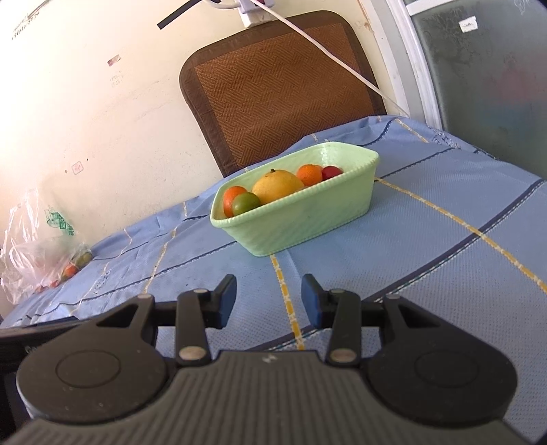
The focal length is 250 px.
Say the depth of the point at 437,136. 35 cm.
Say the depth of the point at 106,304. 27 cm.
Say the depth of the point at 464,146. 31 cm.
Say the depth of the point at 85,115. 43 cm.
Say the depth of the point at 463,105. 32 cm.
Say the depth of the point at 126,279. 32 cm.
